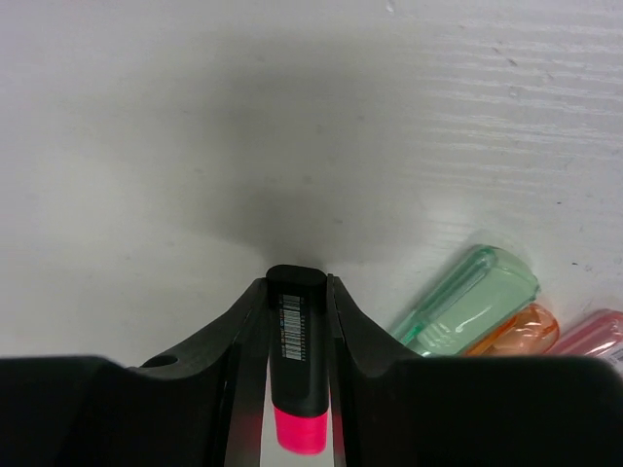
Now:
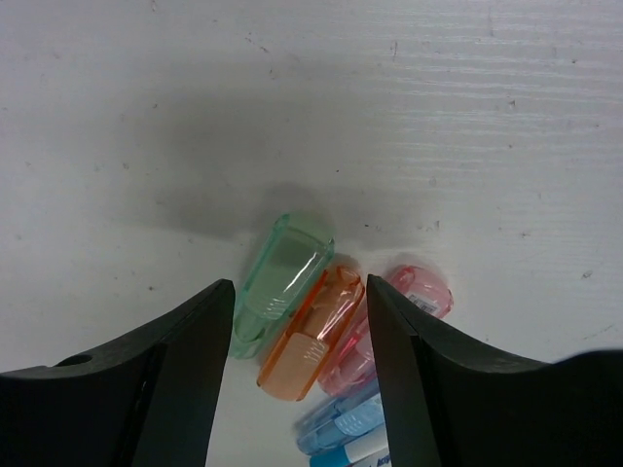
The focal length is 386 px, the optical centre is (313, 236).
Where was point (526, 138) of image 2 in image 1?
out of view
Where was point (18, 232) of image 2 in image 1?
[168, 242]
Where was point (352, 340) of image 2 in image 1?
hidden
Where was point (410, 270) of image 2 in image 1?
[616, 318]
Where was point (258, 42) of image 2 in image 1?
[506, 54]
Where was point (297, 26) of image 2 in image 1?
[561, 37]
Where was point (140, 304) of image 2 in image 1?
hidden
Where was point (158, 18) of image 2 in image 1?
[391, 22]
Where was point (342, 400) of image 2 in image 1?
hidden
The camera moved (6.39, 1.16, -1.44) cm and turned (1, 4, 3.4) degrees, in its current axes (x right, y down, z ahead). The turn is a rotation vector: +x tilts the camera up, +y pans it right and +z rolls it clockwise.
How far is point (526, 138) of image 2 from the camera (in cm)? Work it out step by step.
In image 1: out of view, so can't triangulate
Depth by eye ~ 13.6 cm
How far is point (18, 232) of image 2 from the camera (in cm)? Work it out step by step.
In image 1: (168, 242)
Lens distortion: small
Corrected for the turn = (168, 242) rotated by (-1, -4, -3.4) degrees = (137, 259)
Shift in x = 137 - 18 = 119 px
Pixels from centre = 137 - 313 = -176 px
Depth = (focal length * move right - pixels from centre * move ahead) / shift = (386 * 6.39 - (-176) * (-1.44)) / 119 = (2466.54 - 253.44) / 119 = 2213.1 / 119 = 18.6 cm
